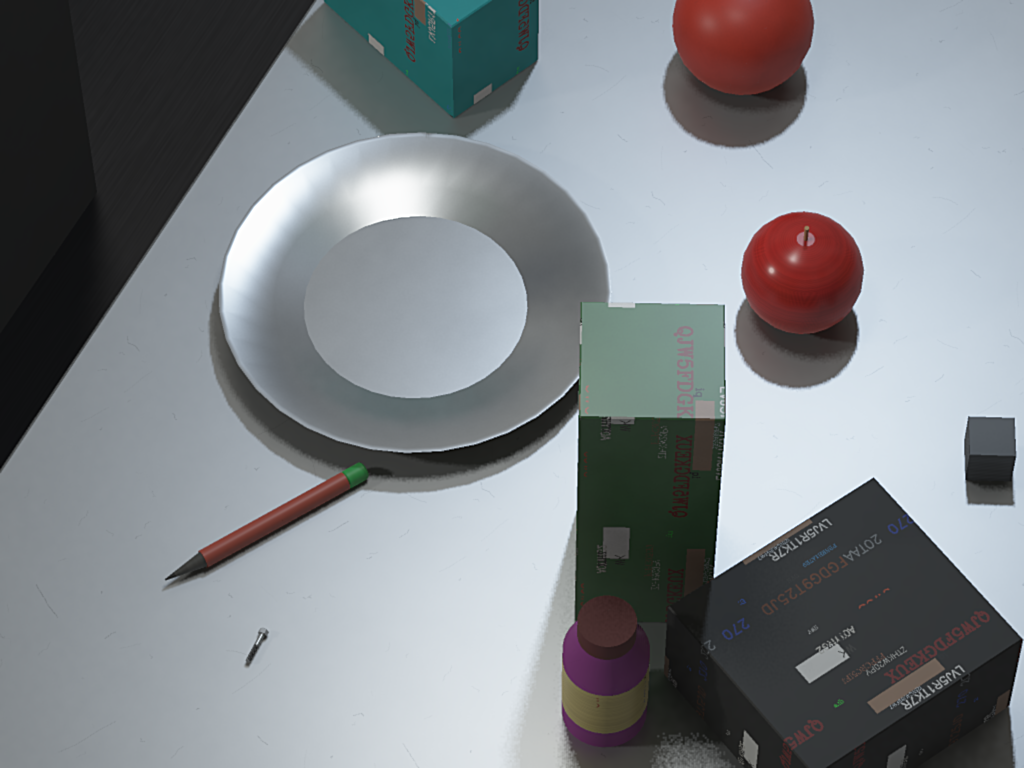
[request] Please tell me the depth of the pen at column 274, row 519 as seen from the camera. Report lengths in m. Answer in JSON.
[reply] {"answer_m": 2.10}
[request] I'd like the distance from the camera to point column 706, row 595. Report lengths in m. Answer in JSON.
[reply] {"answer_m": 2.00}
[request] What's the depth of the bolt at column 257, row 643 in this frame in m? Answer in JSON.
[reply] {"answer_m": 2.06}
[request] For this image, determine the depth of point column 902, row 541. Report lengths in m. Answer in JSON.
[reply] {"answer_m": 2.02}
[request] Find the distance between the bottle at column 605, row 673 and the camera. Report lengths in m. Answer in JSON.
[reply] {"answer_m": 1.97}
